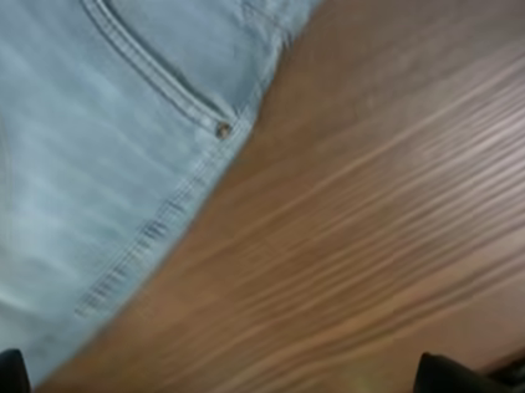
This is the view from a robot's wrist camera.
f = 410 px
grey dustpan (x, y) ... No grey dustpan in this image
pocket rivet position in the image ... (224, 129)
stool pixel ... No stool in this image
